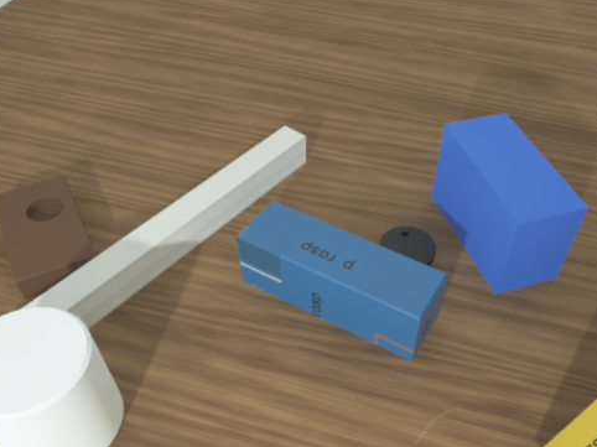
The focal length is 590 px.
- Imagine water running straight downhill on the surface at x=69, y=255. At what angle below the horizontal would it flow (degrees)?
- 1°
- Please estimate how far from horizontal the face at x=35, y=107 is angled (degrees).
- 0°
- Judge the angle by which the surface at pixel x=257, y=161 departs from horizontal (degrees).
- 1°
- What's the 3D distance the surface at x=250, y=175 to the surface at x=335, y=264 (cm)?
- 8.3 cm
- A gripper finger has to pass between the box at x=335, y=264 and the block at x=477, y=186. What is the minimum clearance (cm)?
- 3.1 cm
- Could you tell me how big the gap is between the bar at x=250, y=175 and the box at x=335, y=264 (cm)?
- 3.0 cm
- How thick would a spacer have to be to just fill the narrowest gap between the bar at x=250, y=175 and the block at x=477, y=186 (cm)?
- 7.3 cm
